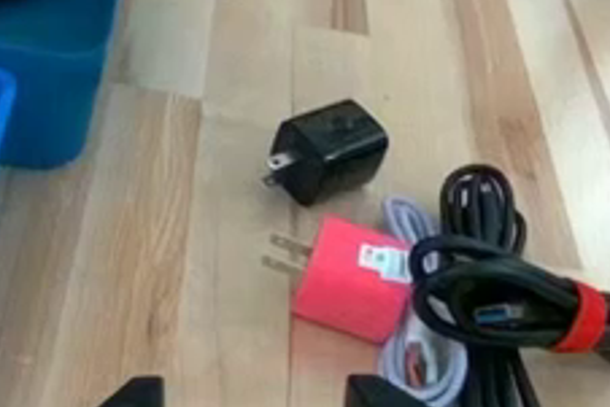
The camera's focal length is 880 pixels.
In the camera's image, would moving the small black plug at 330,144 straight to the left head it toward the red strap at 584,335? No
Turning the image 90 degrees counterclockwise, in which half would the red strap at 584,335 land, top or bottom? Top
